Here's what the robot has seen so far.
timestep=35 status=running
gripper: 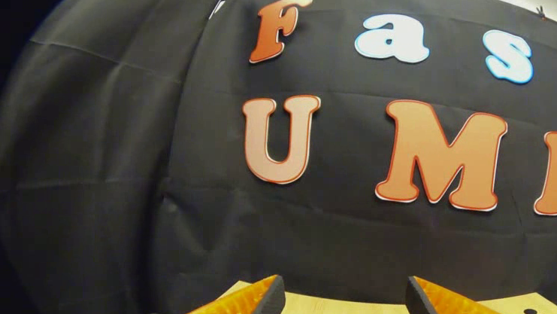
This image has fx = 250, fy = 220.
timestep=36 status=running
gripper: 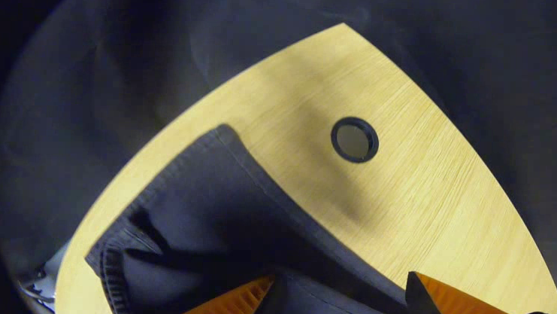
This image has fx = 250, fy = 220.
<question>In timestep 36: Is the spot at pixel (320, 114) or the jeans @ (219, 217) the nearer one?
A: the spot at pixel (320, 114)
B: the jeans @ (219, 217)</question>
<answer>B</answer>
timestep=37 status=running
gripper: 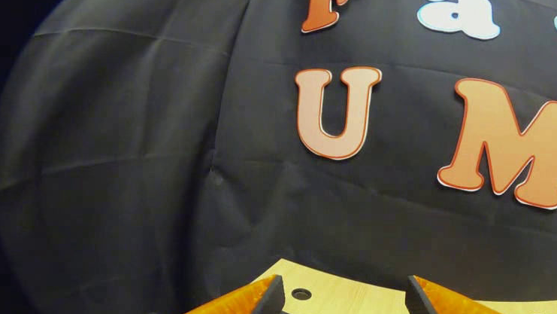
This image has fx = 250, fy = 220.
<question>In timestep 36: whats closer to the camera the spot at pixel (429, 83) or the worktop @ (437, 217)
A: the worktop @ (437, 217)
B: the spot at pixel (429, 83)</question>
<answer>A</answer>
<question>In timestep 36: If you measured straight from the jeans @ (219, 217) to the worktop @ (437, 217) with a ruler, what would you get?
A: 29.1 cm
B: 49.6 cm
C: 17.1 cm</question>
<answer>A</answer>
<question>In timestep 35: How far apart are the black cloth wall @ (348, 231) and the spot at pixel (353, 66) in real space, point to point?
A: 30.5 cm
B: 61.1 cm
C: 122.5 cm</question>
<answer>B</answer>
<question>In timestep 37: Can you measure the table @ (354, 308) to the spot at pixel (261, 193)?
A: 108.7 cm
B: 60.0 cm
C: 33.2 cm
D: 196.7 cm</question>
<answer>B</answer>
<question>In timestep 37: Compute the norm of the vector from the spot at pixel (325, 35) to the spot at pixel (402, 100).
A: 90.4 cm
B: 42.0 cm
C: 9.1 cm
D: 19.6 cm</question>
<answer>B</answer>
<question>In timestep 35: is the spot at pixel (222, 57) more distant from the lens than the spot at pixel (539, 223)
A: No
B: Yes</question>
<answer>B</answer>
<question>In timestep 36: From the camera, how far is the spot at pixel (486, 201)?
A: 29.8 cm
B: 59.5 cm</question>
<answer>A</answer>
